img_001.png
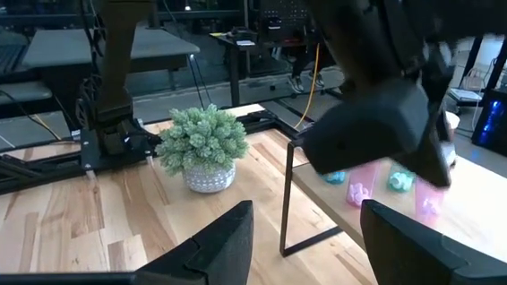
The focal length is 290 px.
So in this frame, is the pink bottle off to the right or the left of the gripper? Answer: right
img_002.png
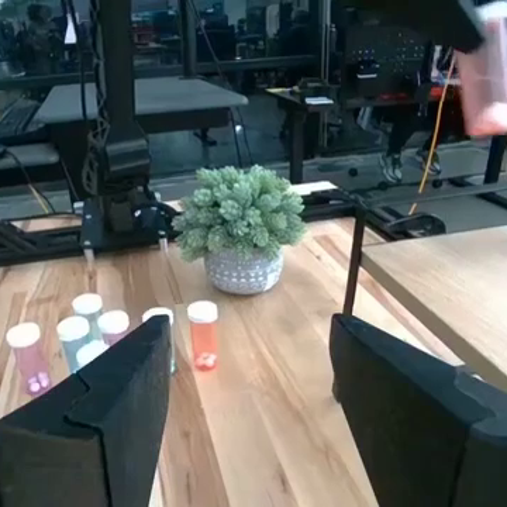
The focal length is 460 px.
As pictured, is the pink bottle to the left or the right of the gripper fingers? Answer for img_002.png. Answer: right
